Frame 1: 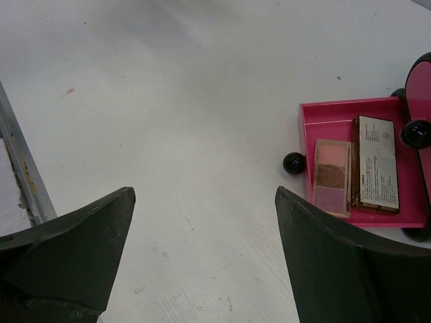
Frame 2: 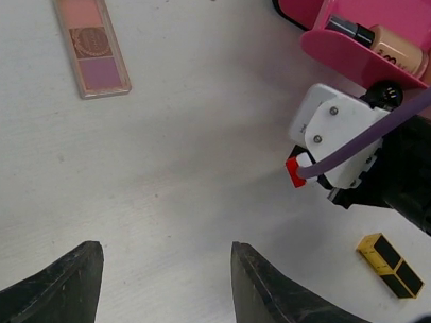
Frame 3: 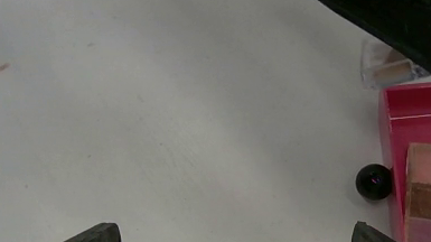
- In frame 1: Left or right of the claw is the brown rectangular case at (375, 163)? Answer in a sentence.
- Compared with the jaws, the brown rectangular case at (375, 163) is off to the right.
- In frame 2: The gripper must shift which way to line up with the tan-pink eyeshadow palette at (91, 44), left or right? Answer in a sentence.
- In the photo, the tan-pink eyeshadow palette at (91, 44) is found to the left of the gripper.
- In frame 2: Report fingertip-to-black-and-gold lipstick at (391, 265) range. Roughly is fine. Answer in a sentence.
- Distance from the claw tips to the black-and-gold lipstick at (391, 265) is estimated at 36 cm.
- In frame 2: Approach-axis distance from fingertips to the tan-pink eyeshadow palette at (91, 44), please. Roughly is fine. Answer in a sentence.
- The fingertips would come level with the tan-pink eyeshadow palette at (91, 44) after a forward move of 28 cm.
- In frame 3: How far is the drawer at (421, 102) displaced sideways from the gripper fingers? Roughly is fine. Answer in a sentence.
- Taken left-right from the claw, the drawer at (421, 102) is located 15 cm right.
